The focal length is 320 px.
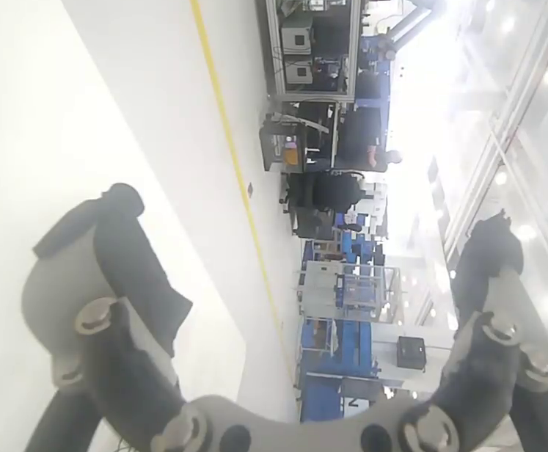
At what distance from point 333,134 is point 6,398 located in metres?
3.477

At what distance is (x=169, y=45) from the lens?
5.331 feet

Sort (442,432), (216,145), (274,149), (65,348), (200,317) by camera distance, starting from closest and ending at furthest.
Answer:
1. (442,432)
2. (65,348)
3. (200,317)
4. (216,145)
5. (274,149)

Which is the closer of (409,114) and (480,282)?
(480,282)

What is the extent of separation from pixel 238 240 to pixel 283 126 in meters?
1.264

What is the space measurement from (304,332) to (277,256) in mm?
2221

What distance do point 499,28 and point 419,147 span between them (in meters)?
2.337

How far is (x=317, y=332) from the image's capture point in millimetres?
5818

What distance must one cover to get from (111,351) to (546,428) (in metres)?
0.102

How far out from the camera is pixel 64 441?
87 mm

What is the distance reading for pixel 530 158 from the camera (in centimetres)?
467.2

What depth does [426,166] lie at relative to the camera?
6.310m

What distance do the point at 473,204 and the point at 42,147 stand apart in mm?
6867

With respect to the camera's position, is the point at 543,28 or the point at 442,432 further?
the point at 543,28

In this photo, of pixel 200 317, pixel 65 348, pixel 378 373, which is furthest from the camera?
pixel 378 373

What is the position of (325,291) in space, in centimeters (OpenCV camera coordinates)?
(92.7, 110.1, 553.6)

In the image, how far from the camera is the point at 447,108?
18.500 feet

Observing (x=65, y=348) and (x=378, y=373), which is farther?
(x=378, y=373)

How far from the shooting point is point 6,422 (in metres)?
0.338

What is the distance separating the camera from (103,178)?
1.445 ft

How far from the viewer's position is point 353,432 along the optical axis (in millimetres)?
66

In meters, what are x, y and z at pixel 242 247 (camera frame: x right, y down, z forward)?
(-0.249, 0.184, 2.994)

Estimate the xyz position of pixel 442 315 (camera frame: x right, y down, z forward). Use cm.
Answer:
(311.0, 162.3, 568.1)
